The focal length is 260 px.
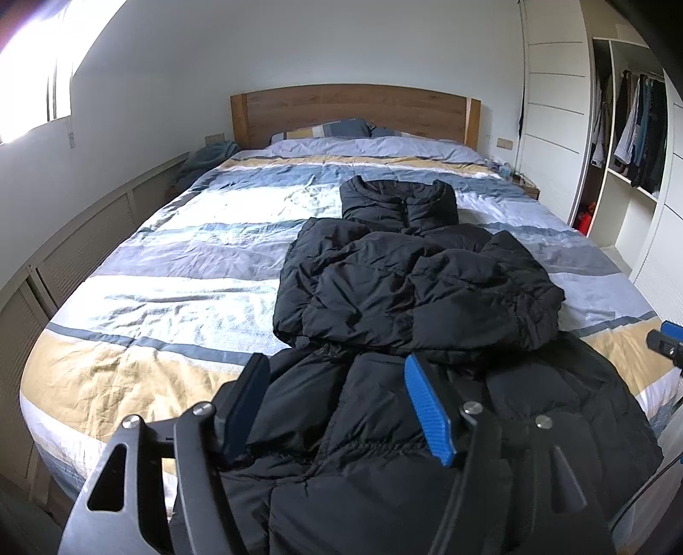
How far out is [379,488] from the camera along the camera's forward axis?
14.1cm

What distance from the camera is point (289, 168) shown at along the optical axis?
110.5 cm

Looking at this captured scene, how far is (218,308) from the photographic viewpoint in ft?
1.28

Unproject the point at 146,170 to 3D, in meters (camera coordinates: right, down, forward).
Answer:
(-1.195, -0.722, 1.188)

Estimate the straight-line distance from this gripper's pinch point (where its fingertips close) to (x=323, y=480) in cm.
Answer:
11.5

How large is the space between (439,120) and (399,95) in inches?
13.28

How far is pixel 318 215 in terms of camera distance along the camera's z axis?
0.67m

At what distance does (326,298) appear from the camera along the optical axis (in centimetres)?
31.9

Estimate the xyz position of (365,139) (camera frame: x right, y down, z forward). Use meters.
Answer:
(0.161, -0.894, 1.412)

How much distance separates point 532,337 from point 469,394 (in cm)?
10.1

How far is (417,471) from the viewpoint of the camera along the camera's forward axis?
0.496 ft

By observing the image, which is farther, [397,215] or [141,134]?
[141,134]

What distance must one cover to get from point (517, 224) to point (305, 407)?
0.80 m

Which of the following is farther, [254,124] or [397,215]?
[254,124]

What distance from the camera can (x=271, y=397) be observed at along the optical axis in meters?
0.23

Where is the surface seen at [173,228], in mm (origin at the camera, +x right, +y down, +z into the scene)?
(-492, -174, 656)

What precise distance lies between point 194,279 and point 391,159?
1.22 m

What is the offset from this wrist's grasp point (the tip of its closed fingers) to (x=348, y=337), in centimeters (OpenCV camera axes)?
(1.1, 1.8, 14.3)

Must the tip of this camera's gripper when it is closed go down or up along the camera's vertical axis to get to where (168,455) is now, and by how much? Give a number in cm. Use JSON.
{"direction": "down", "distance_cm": 2.0}

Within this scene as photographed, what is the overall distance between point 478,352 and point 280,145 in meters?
1.56

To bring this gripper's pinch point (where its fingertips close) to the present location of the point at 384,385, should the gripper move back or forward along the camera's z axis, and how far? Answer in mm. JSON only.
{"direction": "forward", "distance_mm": 98}

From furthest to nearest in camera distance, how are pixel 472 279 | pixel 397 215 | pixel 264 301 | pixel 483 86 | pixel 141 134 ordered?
pixel 483 86 → pixel 141 134 → pixel 397 215 → pixel 264 301 → pixel 472 279

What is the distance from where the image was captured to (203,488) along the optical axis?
42 mm

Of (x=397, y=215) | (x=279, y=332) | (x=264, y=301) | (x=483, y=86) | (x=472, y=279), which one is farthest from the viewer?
(x=483, y=86)

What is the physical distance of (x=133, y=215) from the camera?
3.760 ft

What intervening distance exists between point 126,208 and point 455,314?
1.62m

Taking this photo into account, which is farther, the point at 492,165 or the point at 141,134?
the point at 492,165
